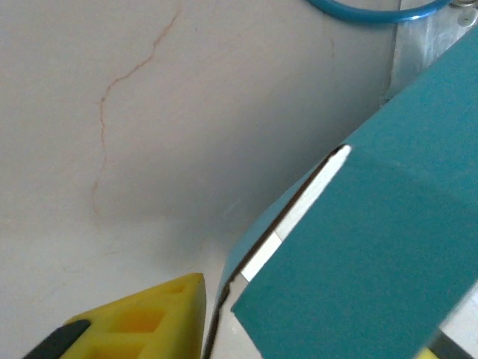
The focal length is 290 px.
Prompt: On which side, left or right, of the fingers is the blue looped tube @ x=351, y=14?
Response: right

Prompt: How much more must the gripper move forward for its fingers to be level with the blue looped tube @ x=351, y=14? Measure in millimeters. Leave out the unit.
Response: 167

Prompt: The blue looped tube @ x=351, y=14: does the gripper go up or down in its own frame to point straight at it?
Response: up

